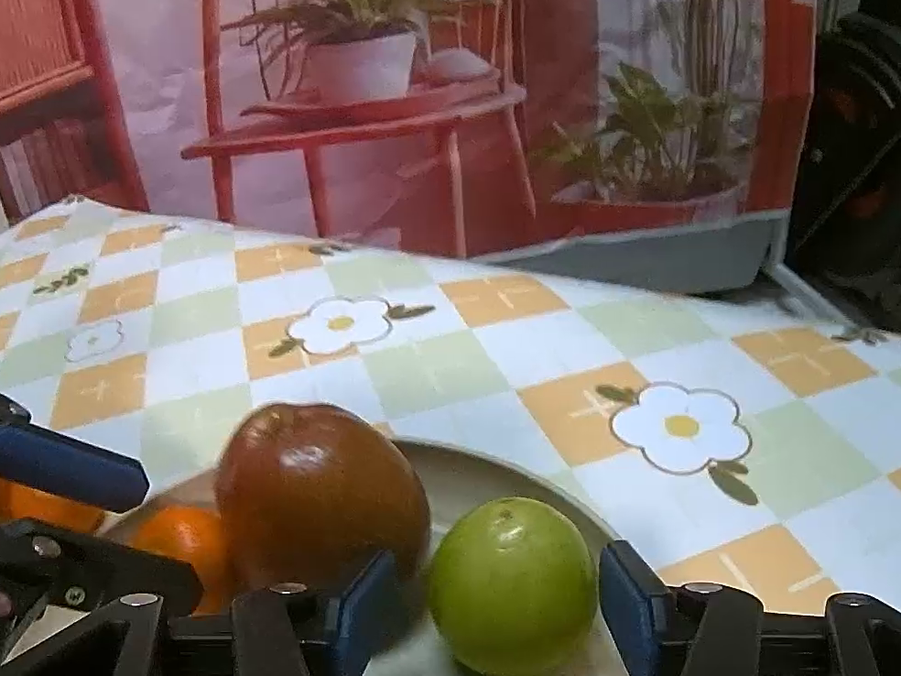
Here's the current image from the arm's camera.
Between the green fruit at x=510, y=577 and the small brown fruit at x=311, y=490, which has the larger pixel column number, counting from the image's left edge: the green fruit at x=510, y=577 or the small brown fruit at x=311, y=490?
the green fruit
Using column numbers that increase to the right, is the column of the green fruit at x=510, y=577 the bigger number compared with the small brown fruit at x=311, y=490?
yes
